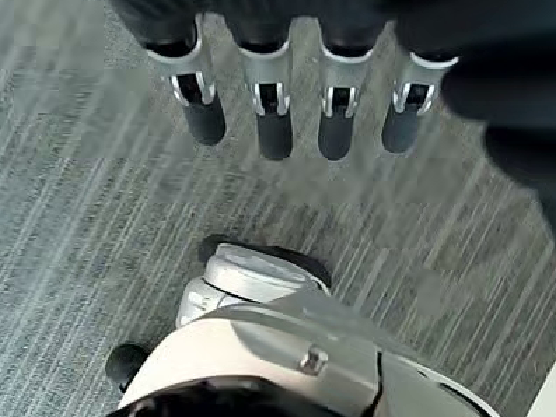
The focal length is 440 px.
From the lens, the point at [392, 395] is about 10.5 cm away.
Looking through the camera, the point at [112, 405] is about 61.8 cm away.
The range offset of the point at [23, 407] beyond the point at [286, 308] is 46.6 cm.
In camera coordinates, the point at [304, 218] has a depth of 60.7 cm.
